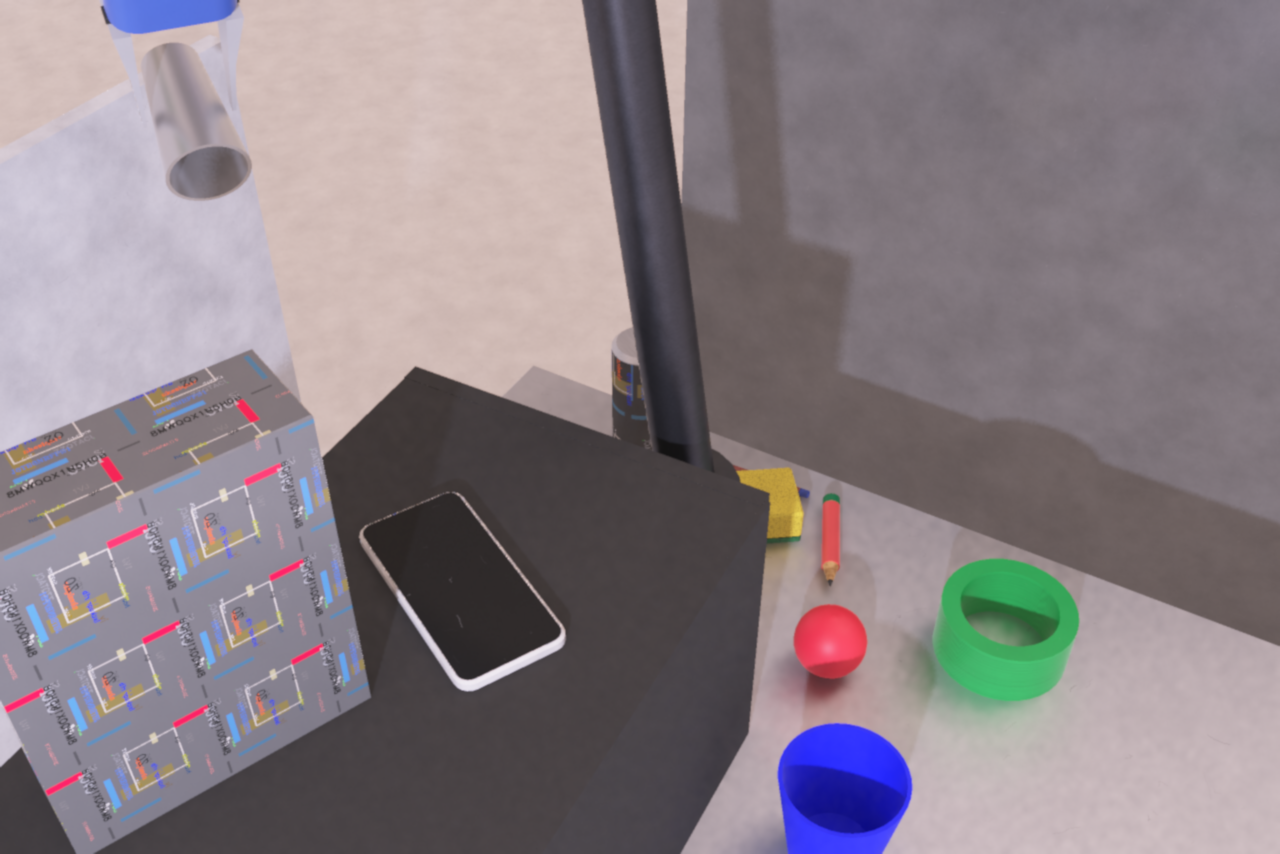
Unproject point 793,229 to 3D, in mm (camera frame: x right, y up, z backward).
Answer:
(170, 219, -1505)

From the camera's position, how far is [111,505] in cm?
56.7

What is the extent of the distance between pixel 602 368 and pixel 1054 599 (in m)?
1.502

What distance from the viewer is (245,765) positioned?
70.9 centimetres

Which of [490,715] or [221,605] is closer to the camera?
[221,605]

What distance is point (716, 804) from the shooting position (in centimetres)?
97.6

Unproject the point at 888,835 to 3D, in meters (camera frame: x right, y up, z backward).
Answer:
(0.160, -0.263, -0.877)

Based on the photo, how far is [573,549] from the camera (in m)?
0.830

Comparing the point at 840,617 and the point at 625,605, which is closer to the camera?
the point at 625,605

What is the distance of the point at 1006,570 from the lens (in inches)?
42.62

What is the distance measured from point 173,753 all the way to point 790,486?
628mm

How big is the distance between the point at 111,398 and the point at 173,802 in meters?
0.752

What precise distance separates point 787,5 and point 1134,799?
80.6 centimetres

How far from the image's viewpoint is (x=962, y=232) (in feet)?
4.587

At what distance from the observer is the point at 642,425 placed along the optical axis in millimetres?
1190

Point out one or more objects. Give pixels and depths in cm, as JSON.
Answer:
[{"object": "cup", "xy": [192, 126], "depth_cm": 103.1}]

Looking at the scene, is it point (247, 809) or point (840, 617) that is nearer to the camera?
point (247, 809)

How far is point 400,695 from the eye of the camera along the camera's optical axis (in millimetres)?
747
